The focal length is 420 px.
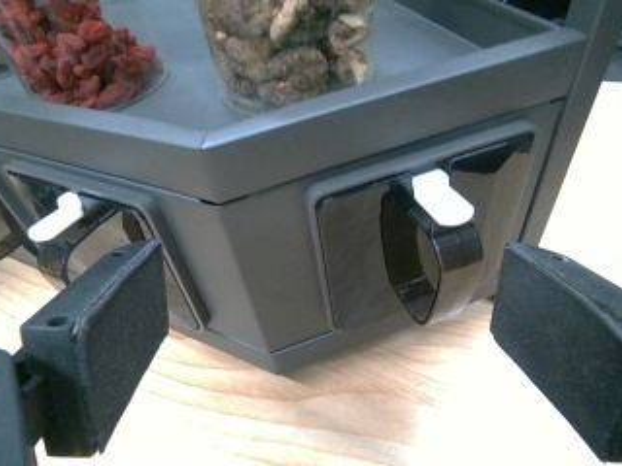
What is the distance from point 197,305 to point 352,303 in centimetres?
6.7

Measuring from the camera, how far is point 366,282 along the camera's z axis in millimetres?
172

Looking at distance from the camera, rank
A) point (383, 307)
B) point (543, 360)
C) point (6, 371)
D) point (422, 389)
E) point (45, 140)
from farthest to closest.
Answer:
point (422, 389), point (383, 307), point (45, 140), point (543, 360), point (6, 371)

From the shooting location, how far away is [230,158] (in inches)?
4.62

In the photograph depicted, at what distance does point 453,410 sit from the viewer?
205mm

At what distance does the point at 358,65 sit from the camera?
0.506 ft

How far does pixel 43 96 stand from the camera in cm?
17.4

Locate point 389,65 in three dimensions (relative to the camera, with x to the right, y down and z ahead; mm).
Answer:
(33, -71, 179)

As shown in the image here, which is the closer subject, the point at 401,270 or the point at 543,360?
the point at 543,360

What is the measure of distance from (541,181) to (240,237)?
123 mm

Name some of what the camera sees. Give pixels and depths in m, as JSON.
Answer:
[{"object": "dispenser levers", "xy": [442, 197], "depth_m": 0.139}]

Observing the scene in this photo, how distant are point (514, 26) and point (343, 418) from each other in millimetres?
185

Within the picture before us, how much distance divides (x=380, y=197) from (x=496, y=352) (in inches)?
5.14

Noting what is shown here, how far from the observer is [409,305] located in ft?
0.60

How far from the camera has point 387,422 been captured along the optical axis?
20.4 centimetres

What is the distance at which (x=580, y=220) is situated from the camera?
0.27m

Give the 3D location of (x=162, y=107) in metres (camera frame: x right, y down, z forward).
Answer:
(-0.063, -0.053, 0.177)

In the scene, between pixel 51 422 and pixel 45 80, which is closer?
pixel 51 422
